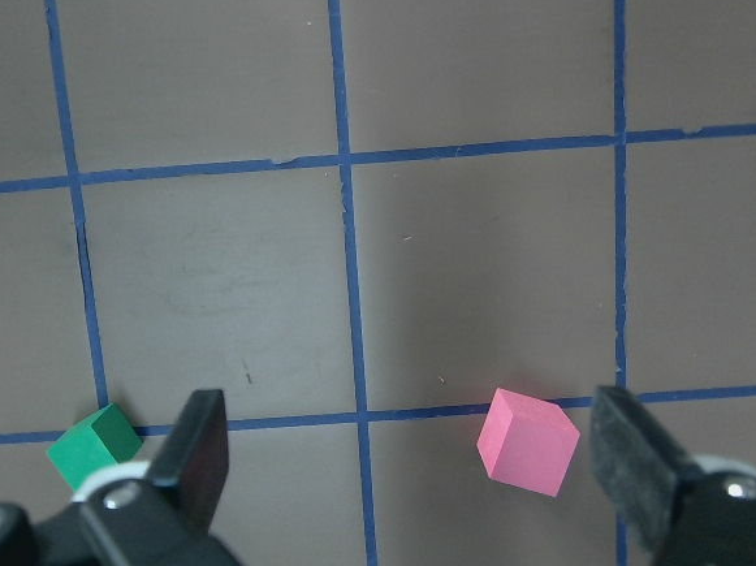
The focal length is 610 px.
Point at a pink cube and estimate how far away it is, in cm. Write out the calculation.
Location: (528, 439)
Edge pixels: (482, 427), (570, 457)
Size in the image = √((570 − 482)² + (457 − 427)²) = 93 px
Real size ≈ 7.9 cm
Depth = focal length × real size ÷ size in the image = 610 × 7.9 ÷ 93 = 51.8 cm
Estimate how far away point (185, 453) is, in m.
0.115
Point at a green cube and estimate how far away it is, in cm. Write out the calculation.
Location: (100, 441)
Edge pixels: (78, 424), (106, 465)
Size in the image = √((106 − 78)² + (465 − 424)²) = 50 px
Real size ≈ 4.3 cm
Depth = focal length × real size ÷ size in the image = 610 × 4.3 ÷ 50 = 52.5 cm
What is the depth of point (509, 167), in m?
0.528
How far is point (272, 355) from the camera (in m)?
0.557
